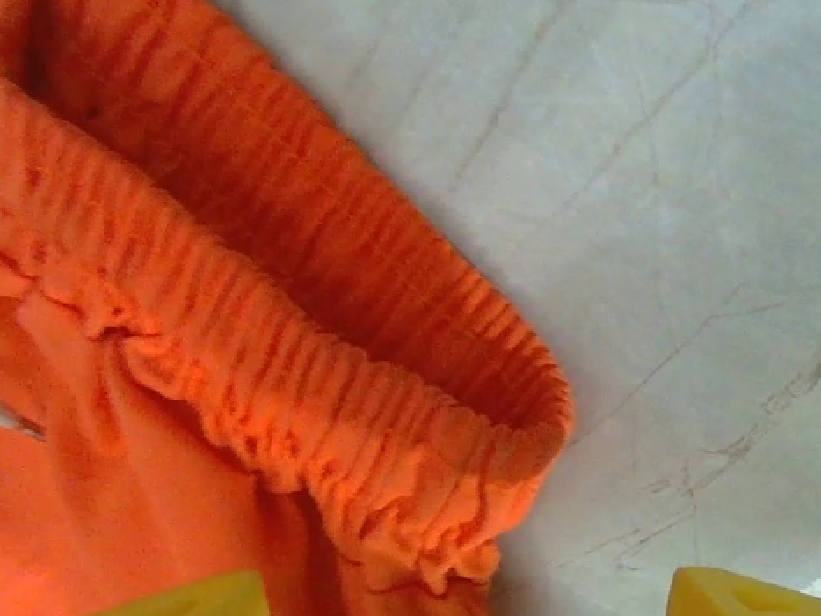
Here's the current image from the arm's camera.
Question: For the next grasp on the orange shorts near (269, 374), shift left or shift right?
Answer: Left

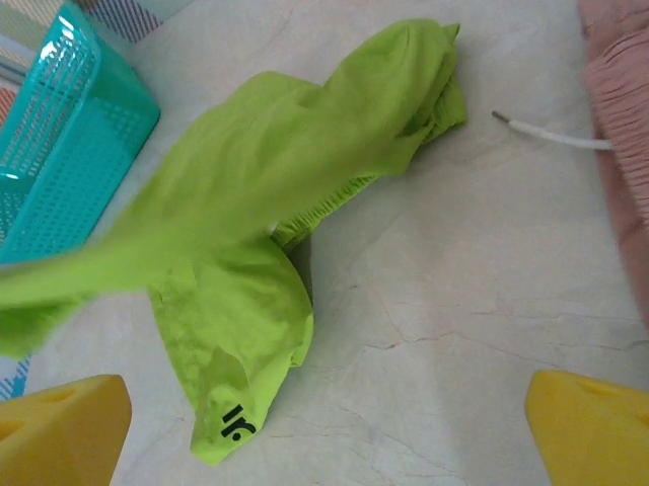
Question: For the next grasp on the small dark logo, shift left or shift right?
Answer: Left

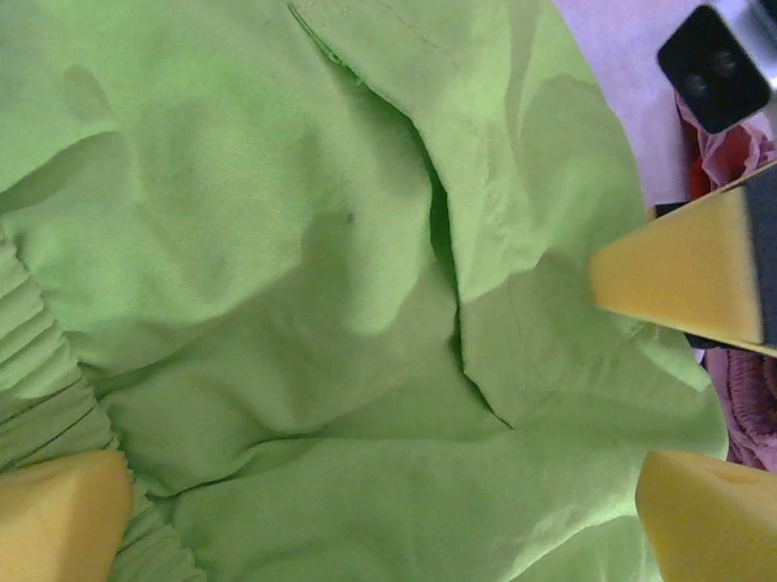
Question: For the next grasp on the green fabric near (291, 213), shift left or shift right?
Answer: Left

